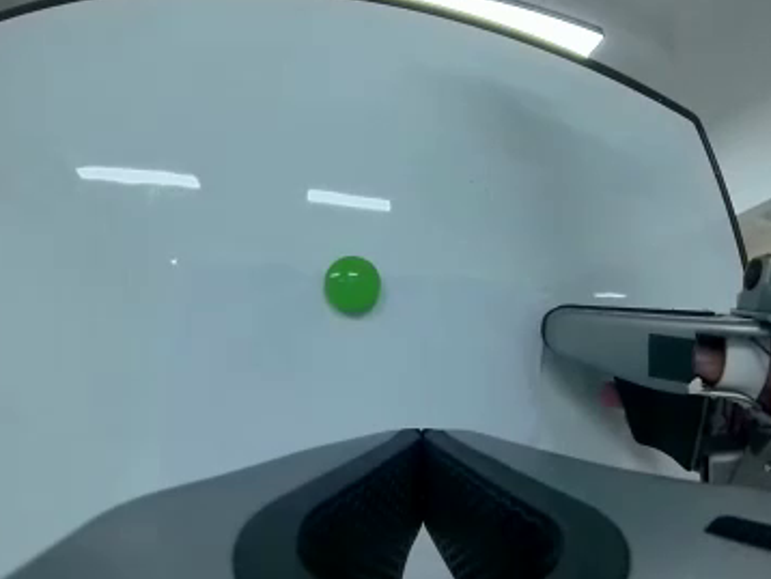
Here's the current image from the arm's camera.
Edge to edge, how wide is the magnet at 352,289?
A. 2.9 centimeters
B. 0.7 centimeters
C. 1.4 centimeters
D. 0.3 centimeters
A. 2.9 centimeters
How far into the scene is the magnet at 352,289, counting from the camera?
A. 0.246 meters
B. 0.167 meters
B. 0.167 meters
